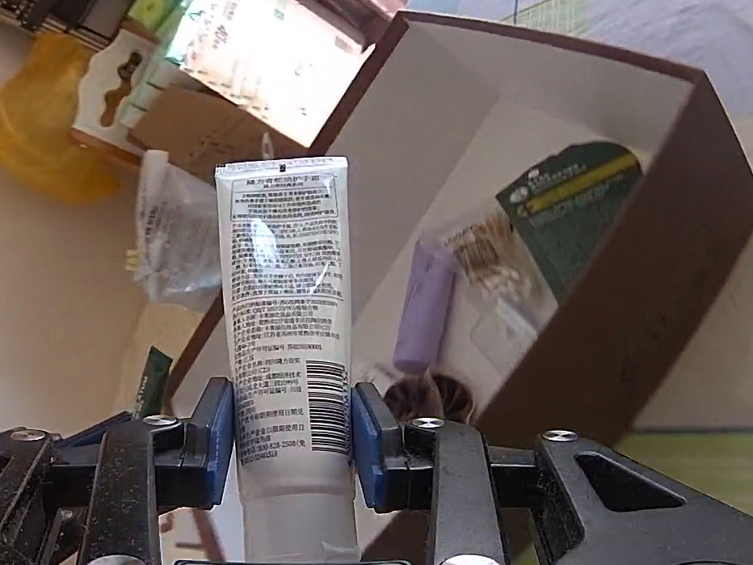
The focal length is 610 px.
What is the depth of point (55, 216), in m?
1.60
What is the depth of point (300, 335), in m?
0.13
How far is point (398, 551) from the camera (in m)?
0.21
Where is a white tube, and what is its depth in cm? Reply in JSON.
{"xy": [283, 212], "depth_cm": 13.6}
